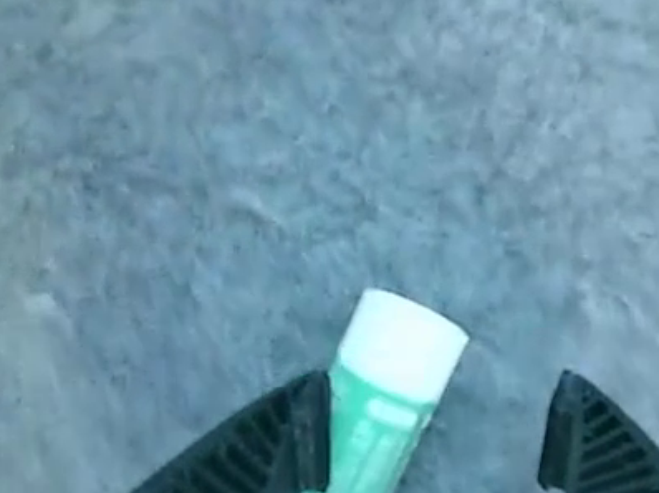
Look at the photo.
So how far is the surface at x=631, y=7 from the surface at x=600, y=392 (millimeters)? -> 64 millimetres
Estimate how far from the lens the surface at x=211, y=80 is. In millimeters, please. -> 148 millimetres
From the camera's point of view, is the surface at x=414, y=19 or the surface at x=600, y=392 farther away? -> the surface at x=414, y=19
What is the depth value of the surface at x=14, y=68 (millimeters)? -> 164 millimetres
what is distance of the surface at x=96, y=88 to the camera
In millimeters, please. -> 157 millimetres
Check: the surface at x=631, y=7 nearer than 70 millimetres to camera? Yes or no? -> no
